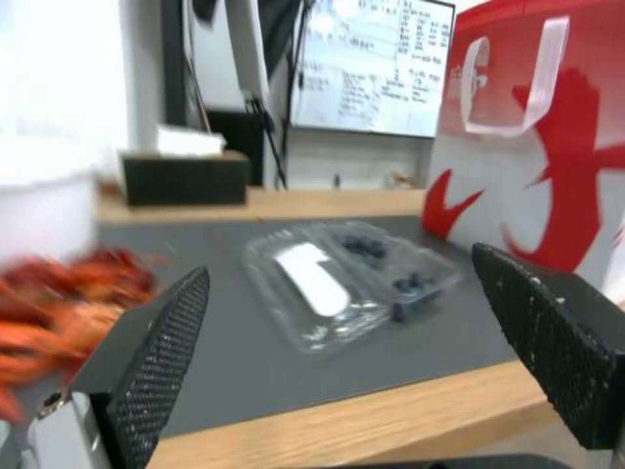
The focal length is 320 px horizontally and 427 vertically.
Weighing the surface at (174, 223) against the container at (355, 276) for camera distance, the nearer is the container at (355, 276).
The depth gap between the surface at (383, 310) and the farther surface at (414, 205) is 448 mm.
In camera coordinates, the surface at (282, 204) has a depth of 702 mm.
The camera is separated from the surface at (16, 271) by 293 mm.
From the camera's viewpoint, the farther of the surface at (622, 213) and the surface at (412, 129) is the surface at (412, 129).
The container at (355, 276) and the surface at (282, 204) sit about 369 mm from each other.
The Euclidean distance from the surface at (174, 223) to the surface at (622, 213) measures 618 mm.
